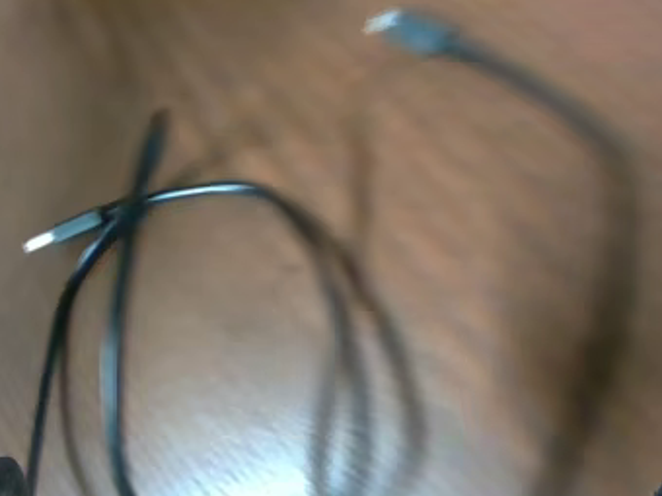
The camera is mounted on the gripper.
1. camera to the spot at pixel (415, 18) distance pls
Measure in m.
The depth is 0.24 metres.
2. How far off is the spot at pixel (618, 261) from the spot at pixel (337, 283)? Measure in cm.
It's about 9 centimetres.
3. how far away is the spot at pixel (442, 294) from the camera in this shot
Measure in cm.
It's roughly 21 centimetres from the lens.
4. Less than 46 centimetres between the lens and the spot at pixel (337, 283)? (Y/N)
Y.
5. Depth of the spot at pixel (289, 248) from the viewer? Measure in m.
It's about 0.23 metres away.
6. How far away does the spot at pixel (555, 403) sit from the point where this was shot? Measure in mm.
Around 188 millimetres.
